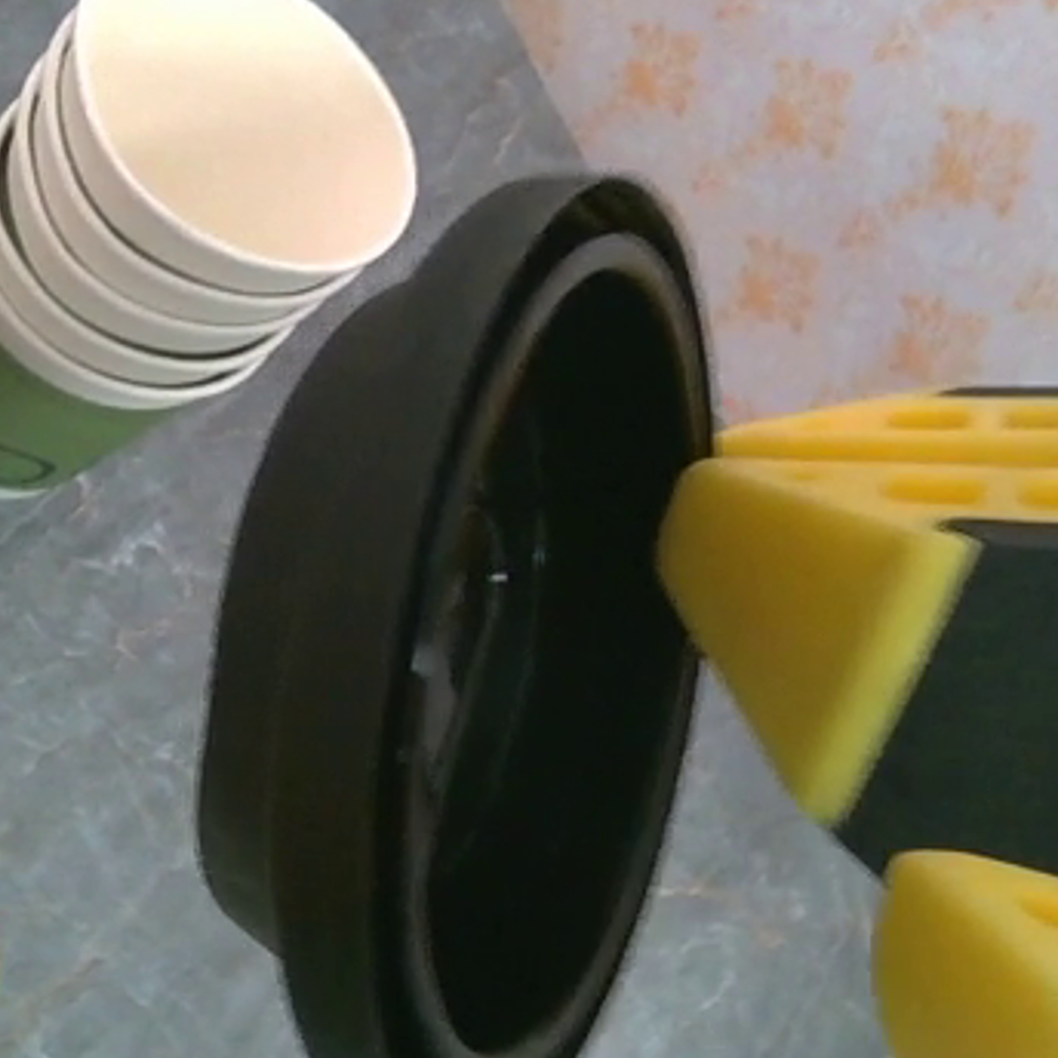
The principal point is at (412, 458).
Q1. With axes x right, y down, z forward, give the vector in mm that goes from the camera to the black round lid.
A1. 1, 8, 78

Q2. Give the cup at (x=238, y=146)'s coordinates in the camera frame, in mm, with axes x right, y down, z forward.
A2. -38, -69, 266

